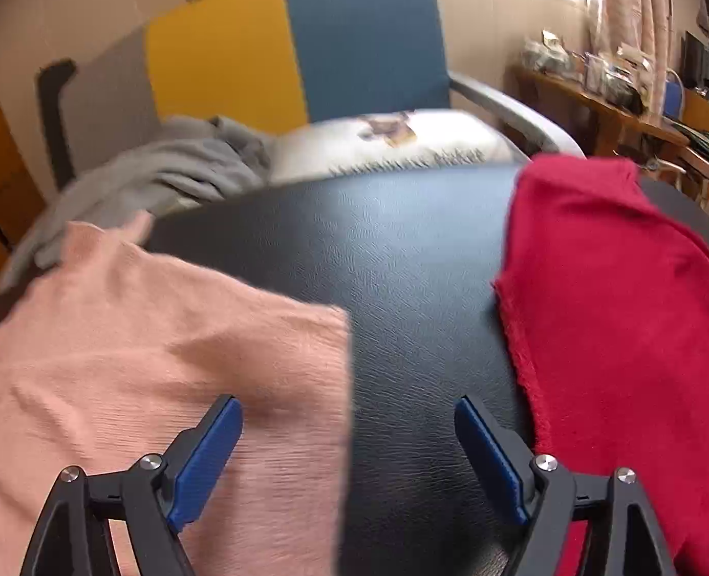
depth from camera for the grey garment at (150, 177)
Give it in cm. 50
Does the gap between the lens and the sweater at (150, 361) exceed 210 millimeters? no
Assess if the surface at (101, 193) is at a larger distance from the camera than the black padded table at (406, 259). yes
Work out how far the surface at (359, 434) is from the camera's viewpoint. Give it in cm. 13
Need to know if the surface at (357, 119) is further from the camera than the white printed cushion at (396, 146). yes
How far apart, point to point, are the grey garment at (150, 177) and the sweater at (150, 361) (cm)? 52
